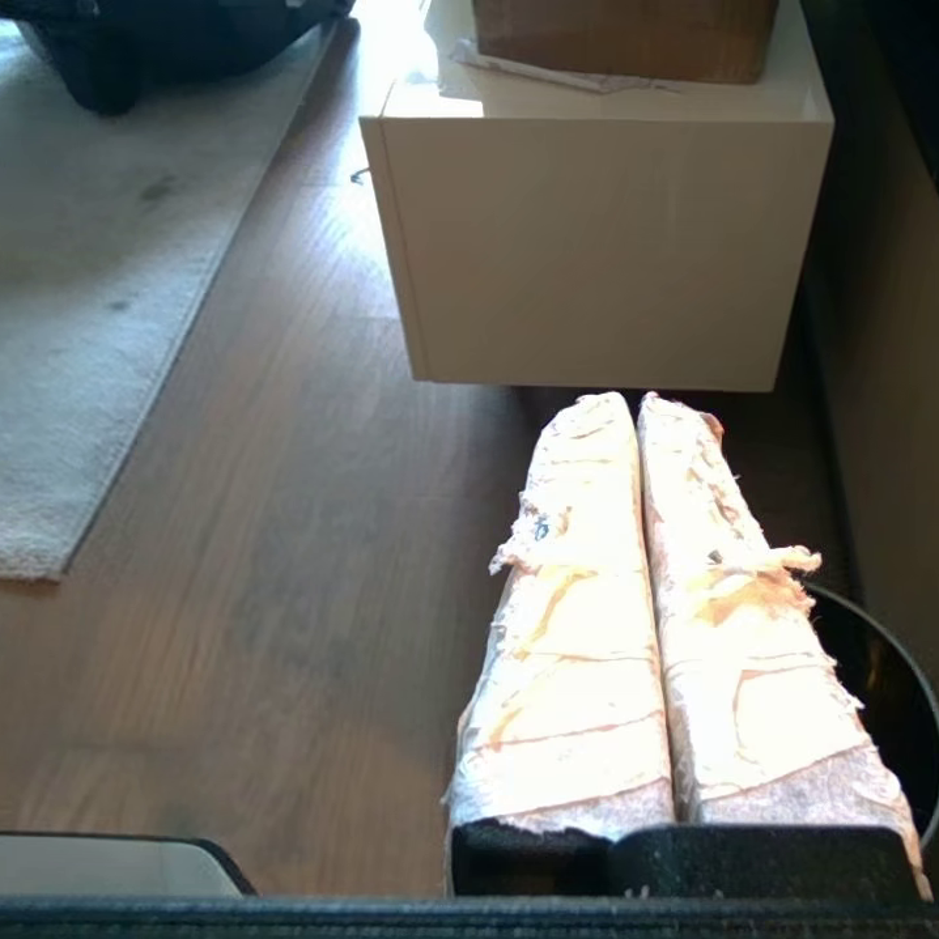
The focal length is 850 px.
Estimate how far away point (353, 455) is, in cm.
100.3
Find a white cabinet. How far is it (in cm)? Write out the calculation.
Location: (603, 241)
Opposite edges: (388, 260), (819, 188)
Apparent span = sqrt((819 - 388)**2 + (260 - 188)**2) = 437 px
Physical span ~ 39.0 cm
Distance from the camera = focal length * physical span / apparent span = 850 * 39.0 / 437 = 75.9 cm
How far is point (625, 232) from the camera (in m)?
0.75
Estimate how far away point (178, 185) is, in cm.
136.6
